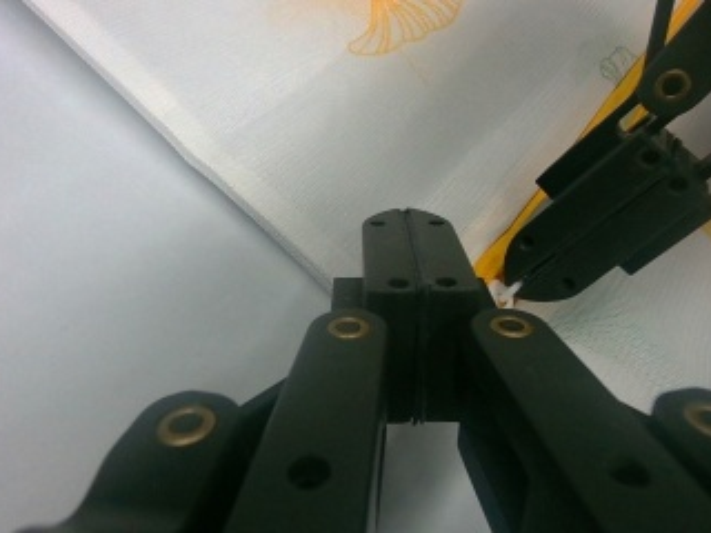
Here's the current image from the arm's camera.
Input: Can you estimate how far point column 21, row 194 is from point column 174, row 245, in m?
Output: 0.036 meters.
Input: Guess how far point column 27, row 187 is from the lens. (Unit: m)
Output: 0.111 meters.
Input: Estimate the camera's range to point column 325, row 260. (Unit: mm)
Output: 113 millimeters.
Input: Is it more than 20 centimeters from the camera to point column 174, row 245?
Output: No.
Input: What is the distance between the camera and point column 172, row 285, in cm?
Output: 10.6 centimeters.
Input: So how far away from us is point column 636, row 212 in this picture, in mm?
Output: 87 millimeters.
